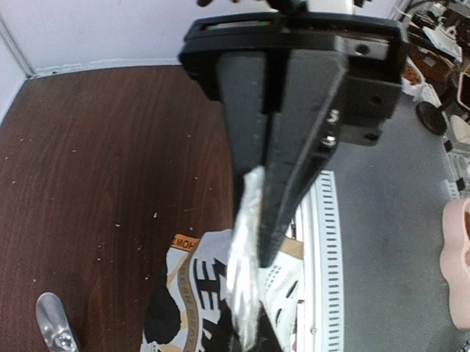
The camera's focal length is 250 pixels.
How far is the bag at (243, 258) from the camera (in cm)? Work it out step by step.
Actual span ≈ 1.1 cm
Opposite edges: (227, 258), (258, 259)
Span in the image = √((258 − 227)² + (259 − 258)²) = 31 px
Distance = focal length × actual span ÷ span in the image = 250 × 1.1 ÷ 31 = 8.9 cm
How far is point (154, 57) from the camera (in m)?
0.574
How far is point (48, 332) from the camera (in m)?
0.252
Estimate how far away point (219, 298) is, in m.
0.158
